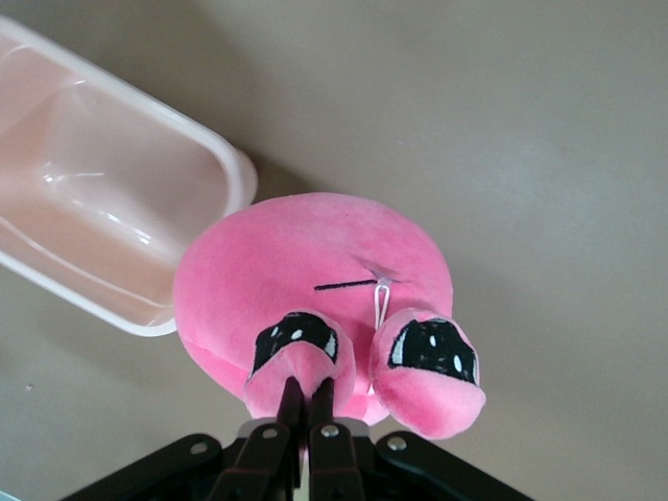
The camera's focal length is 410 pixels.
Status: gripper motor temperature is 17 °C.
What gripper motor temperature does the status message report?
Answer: The reported gripper motor temperature is 17 °C.
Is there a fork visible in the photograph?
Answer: No, there is not.
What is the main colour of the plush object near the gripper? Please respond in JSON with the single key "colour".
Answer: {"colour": "pink"}
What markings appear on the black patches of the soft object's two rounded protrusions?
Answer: The black patches bear small white spots and white shapes.
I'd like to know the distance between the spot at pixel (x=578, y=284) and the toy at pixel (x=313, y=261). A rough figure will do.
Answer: Approx. 0.44 meters
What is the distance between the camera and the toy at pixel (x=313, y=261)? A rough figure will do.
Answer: Approx. 0.21 meters
